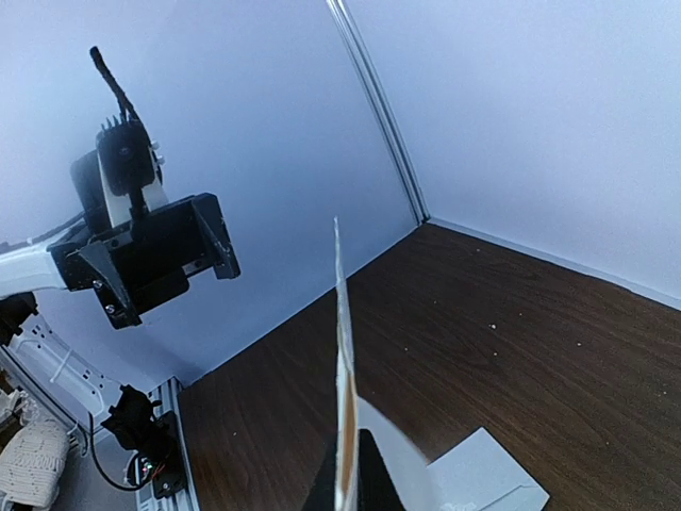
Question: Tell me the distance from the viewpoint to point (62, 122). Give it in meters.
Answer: Point (62, 122) lies at roughly 0.487 meters from the camera.

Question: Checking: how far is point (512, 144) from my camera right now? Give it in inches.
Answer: Measured from the camera, point (512, 144) is 21.7 inches away.

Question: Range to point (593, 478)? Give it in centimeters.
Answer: The depth of point (593, 478) is 26.7 centimeters.

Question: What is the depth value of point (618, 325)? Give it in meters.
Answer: Looking through the camera, point (618, 325) is about 0.403 meters away.

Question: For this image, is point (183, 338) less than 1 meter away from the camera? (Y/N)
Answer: Y

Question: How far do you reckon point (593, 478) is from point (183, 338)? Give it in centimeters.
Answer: In the real scene, point (593, 478) and point (183, 338) are separated by 75.9 centimeters, point to point.

